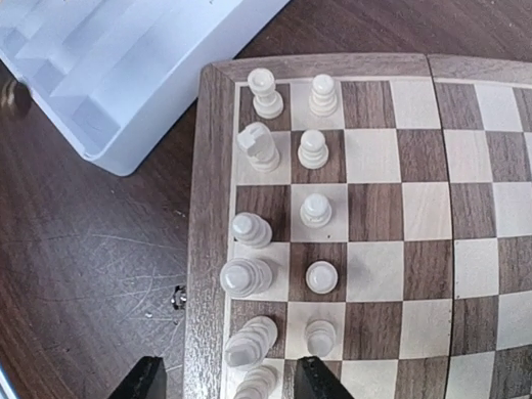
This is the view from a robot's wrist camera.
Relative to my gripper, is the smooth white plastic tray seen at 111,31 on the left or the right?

left

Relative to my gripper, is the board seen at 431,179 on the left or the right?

right

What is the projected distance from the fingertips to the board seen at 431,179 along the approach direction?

approximately 8.8 centimeters

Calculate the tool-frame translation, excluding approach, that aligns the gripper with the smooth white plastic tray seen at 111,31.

8.8 centimeters to the left, 10.2 centimeters up

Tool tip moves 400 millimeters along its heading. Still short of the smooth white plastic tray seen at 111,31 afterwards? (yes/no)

no

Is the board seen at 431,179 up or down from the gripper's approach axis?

up

